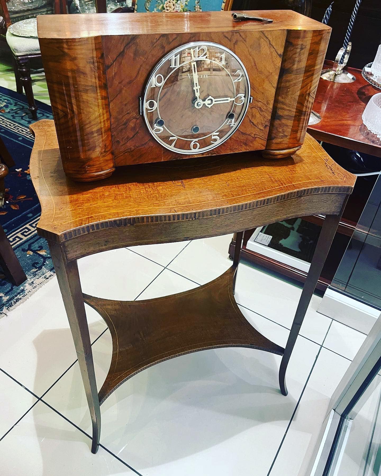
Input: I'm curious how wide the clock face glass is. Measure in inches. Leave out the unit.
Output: 7.4
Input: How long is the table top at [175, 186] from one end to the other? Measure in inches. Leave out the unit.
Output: 21.2
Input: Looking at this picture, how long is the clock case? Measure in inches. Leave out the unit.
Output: 17.0
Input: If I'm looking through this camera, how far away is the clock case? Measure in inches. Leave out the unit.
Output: 33.9
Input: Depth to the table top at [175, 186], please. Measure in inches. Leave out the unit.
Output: 38.5
